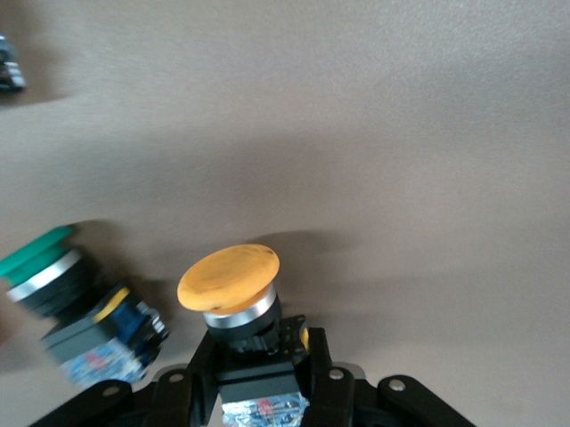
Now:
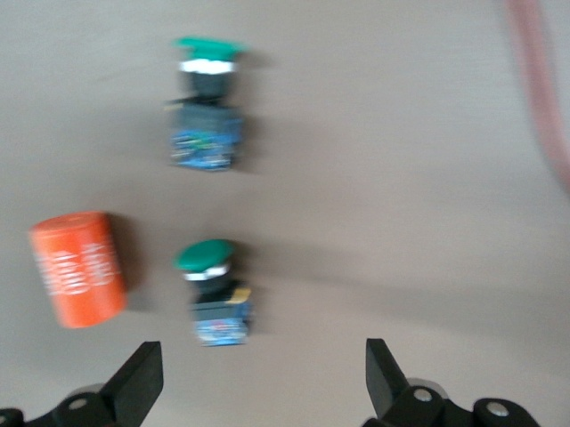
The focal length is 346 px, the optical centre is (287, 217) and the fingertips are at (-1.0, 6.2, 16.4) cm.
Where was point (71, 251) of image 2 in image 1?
out of view
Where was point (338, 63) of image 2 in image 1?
out of view
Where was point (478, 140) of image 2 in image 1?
out of view
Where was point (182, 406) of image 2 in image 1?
out of view
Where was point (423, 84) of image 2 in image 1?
out of view
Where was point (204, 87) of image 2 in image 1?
out of view
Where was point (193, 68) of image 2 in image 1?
out of view
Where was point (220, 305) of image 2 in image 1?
[81, 327]
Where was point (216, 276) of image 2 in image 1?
[49, 281]
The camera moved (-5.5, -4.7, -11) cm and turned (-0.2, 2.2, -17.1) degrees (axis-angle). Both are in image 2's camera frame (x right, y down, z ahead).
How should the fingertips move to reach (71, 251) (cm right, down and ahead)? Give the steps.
Same point in image 1: out of view, so can't triangulate
Estimated depth ≈ 24.7 cm
Right of the camera ≈ -15.6 cm
Down from the camera ≈ 2.5 cm
From the fingertips = (right, down, depth) − fingertips = (-15.6, 2.5, 24.7) − (-1.0, 6.2, 16.4) = (-14.6, -3.7, 8.3) cm
Between the fingers? no
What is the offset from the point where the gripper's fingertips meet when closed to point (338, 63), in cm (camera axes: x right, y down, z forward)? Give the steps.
Same point in image 1: out of view, so can't triangulate
Estimated depth ≈ 21.5 cm
Right of the camera = (x − centre x) × depth ÷ focal length = (338 − 287) × 21.5 ÷ 346 = 3.2 cm
Down from the camera = (y − centre y) × depth ÷ focal length = (63 − 217) × 21.5 ÷ 346 = -9.6 cm
From the fingertips = (right, down, depth) − fingertips = (3.2, -9.6, 21.5) − (-1.0, 6.2, 16.4) = (4.2, -15.8, 5.1) cm
Between the fingers? no
